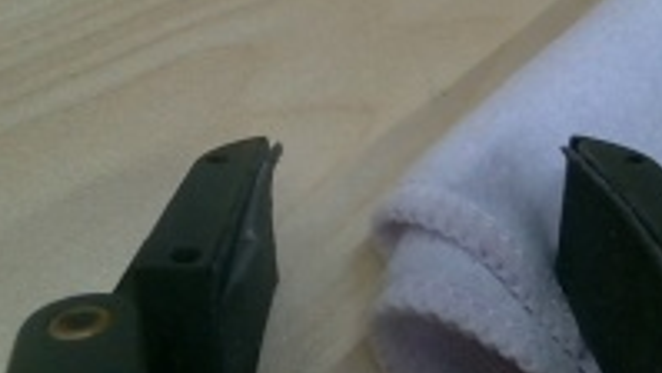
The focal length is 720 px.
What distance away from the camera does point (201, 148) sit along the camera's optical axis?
0.119 meters

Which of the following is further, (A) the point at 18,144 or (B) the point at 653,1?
(B) the point at 653,1

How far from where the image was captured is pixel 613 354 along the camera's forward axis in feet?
0.271

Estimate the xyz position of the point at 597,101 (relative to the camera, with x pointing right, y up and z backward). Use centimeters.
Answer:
(4.9, 1.6, -13.0)

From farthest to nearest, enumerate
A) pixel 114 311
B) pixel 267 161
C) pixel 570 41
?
pixel 570 41
pixel 267 161
pixel 114 311

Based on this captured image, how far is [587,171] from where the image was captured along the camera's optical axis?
8.8 cm

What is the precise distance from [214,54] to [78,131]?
0.027m

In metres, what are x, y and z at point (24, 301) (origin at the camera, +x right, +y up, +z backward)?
(-0.042, -0.016, -0.101)

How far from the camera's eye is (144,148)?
116 millimetres

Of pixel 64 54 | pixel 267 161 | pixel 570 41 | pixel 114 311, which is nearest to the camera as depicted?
pixel 114 311

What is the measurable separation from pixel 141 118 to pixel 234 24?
2.6 cm

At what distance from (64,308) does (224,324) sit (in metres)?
0.015

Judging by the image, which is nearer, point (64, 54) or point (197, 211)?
point (197, 211)

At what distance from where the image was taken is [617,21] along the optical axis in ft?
0.489

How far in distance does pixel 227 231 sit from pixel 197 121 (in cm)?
4.8

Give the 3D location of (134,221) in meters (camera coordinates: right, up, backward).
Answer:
(-0.030, -0.005, -0.110)

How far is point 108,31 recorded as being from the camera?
0.406ft

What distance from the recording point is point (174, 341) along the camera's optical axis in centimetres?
7.1

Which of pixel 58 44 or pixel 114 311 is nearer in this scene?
pixel 114 311

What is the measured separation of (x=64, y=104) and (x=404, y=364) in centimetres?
6.7

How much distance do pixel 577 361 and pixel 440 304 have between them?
0.062 feet

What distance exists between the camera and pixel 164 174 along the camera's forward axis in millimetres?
115

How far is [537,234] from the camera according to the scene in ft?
0.327
